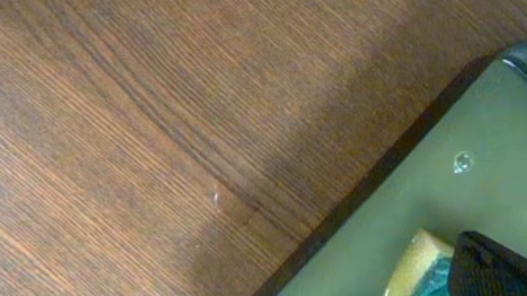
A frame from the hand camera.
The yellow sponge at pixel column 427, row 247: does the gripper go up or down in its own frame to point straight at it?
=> down
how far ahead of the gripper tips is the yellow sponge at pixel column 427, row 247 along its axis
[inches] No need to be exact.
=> approximately 6in
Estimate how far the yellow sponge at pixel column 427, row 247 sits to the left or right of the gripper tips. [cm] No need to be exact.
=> 13cm to the right
